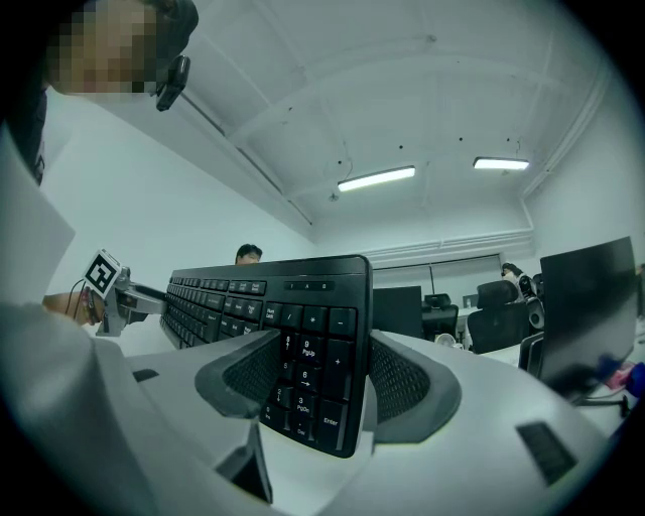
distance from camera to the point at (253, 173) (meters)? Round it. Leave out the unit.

2.3

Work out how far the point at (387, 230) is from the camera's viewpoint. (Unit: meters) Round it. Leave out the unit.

3.2

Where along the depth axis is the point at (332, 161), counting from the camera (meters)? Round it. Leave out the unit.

2.4

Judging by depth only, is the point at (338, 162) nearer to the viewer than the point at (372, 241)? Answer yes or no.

Yes

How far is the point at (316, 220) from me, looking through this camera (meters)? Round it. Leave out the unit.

4.1

